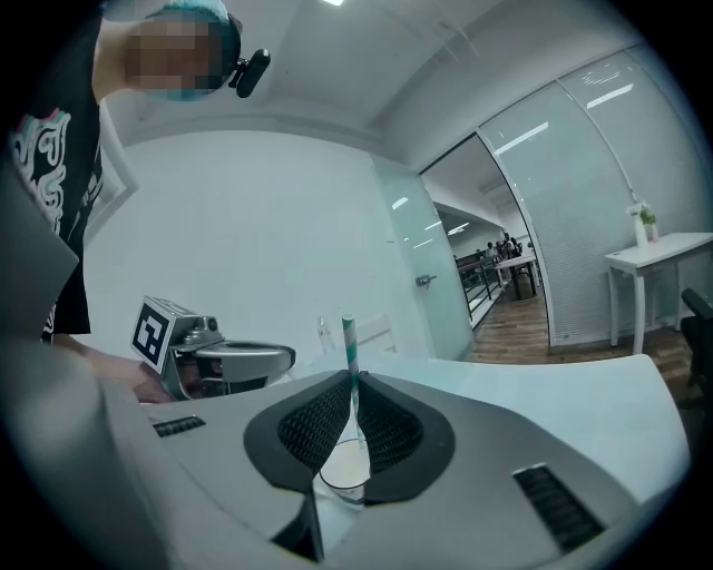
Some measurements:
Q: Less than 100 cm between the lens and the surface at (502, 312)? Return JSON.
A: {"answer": false}
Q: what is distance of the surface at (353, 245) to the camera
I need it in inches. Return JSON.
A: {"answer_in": 47}
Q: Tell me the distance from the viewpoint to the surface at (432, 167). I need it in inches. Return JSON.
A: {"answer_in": 71}
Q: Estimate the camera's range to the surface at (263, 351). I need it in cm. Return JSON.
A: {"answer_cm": 17}
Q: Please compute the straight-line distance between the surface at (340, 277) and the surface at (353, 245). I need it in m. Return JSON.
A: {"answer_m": 0.27}
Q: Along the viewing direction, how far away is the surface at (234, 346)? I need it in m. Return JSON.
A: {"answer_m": 0.19}
